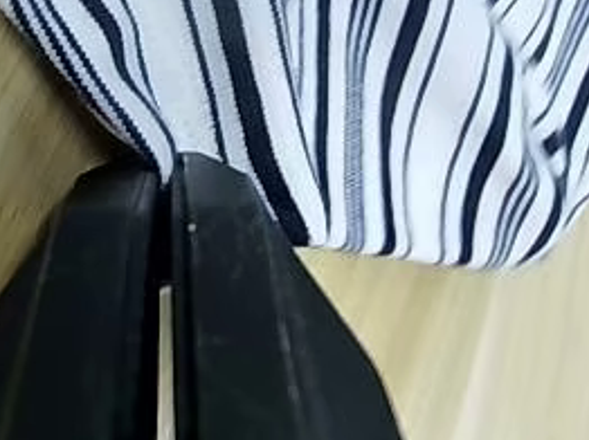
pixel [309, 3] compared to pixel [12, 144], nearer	pixel [12, 144]
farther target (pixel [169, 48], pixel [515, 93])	pixel [515, 93]
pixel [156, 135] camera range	0.087 m
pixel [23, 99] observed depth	0.076 m
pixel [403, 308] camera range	0.129 m
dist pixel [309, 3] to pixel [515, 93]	0.060 m
